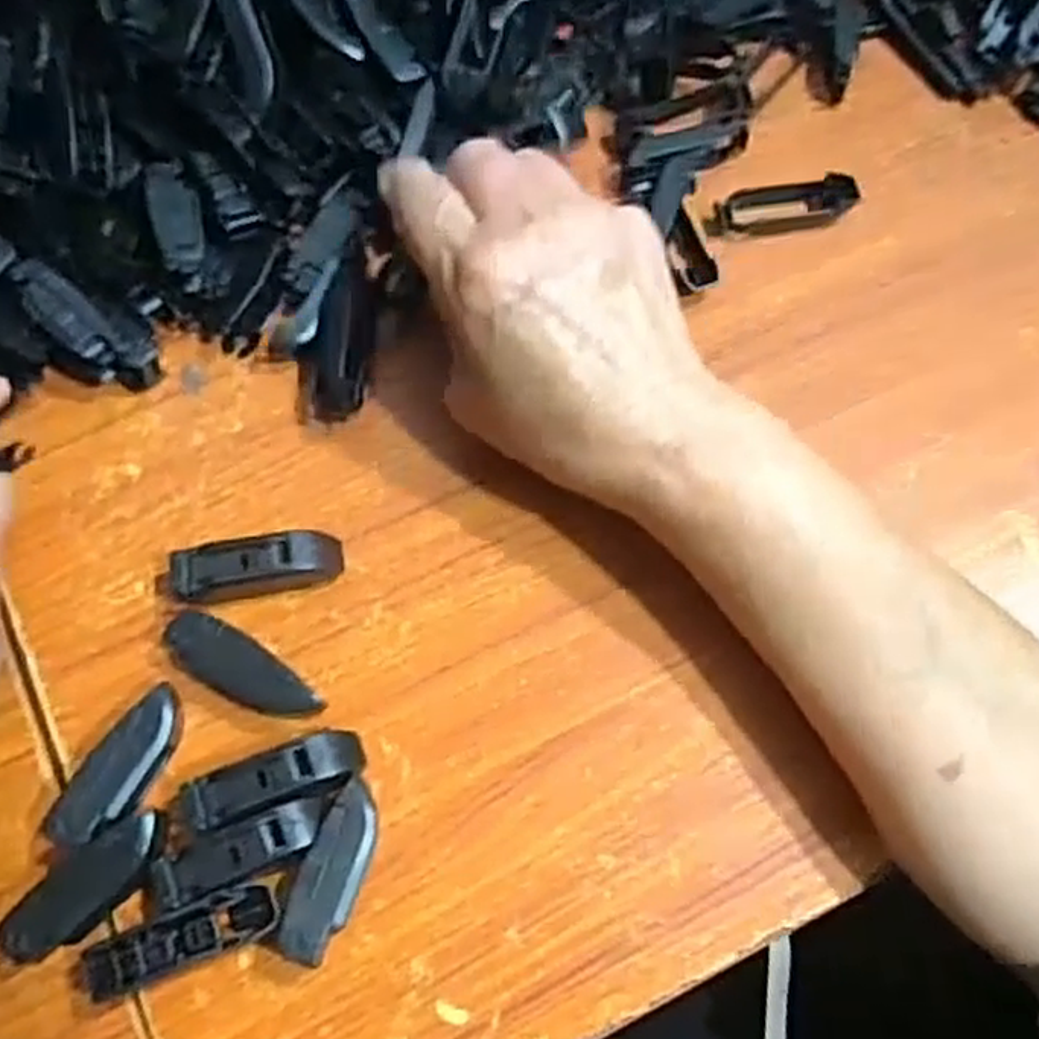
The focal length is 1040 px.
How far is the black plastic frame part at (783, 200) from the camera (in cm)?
41.3
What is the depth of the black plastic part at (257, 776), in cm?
32.6
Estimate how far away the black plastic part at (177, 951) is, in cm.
30.8
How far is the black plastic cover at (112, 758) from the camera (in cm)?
32.5
